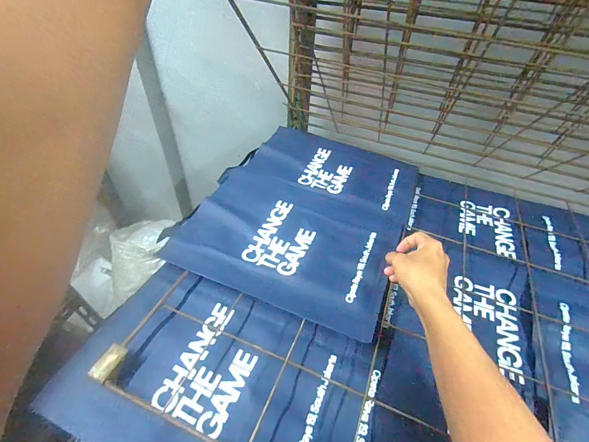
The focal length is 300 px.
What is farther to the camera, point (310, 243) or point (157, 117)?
point (157, 117)

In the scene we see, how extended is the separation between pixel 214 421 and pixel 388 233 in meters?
0.375

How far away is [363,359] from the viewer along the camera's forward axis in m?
0.400

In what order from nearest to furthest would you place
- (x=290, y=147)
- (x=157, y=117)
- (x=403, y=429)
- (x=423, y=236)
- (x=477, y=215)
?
(x=403, y=429) < (x=423, y=236) < (x=477, y=215) < (x=290, y=147) < (x=157, y=117)

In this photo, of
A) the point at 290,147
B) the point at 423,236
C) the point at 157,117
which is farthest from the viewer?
the point at 157,117

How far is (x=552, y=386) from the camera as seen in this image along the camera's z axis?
0.387 m

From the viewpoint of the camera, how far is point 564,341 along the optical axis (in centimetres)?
43.3

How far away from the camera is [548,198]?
0.633 m

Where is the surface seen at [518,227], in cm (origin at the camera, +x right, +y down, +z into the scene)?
(43.0, 1.2, 58.5)

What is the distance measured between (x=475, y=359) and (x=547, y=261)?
0.335 meters

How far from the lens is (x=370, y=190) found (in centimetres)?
61.1

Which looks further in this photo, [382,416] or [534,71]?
[534,71]

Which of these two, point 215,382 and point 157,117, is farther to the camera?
point 157,117

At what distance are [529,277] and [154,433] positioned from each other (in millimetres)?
574

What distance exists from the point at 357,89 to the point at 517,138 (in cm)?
31.7

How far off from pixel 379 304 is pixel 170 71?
0.991m

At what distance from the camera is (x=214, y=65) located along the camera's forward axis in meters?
1.028

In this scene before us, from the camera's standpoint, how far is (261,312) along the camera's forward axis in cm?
44.9

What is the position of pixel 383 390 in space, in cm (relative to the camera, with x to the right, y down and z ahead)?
(11.0, 21.0, 37.5)

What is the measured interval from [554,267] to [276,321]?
0.473 metres

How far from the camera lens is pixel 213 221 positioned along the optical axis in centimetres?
52.7

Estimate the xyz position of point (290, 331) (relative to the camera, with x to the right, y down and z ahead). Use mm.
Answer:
(-6, 155, 428)

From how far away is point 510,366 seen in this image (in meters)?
0.411
